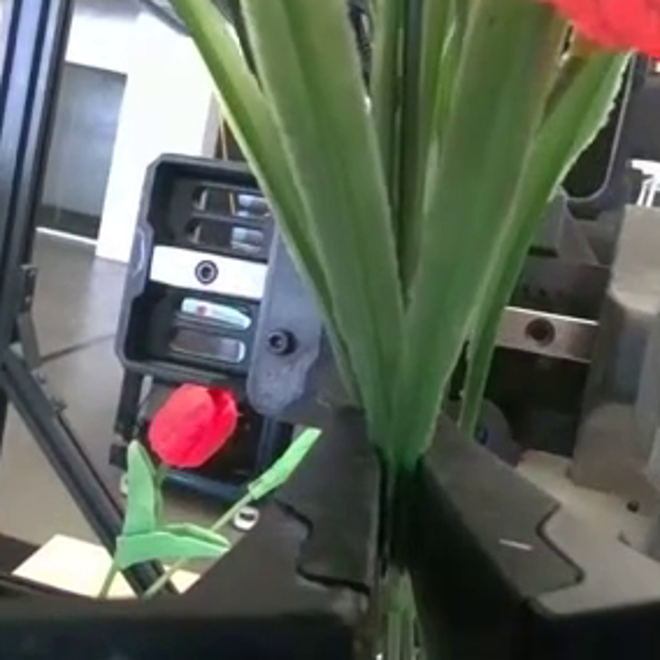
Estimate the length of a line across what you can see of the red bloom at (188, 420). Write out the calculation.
True size ≈ 3.1 cm
Edges: (167, 399), (218, 450)
Size in the image = √((218 − 167)² + (450 − 399)²) = 72 px
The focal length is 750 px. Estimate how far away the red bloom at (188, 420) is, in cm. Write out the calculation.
Distance = focal length × true size ÷ size in the image = 750 × 3.1 ÷ 72 = 32.3 cm
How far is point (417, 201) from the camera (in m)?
0.093
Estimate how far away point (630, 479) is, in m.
0.152
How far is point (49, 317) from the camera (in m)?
4.234
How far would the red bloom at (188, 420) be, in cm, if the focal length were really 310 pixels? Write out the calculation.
Distance = focal length × true size ÷ size in the image = 310 × 3.1 ÷ 72 = 13.3 cm
